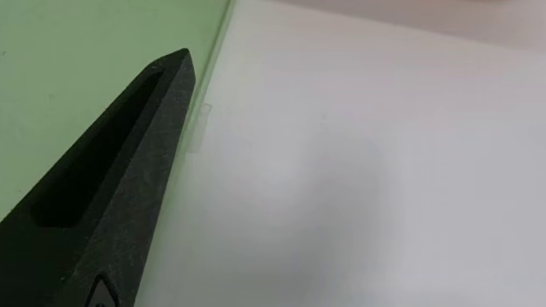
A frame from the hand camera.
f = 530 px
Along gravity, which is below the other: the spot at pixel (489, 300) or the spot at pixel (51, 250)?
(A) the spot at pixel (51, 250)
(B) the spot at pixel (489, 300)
(B)
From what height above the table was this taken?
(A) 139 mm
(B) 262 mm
(B)
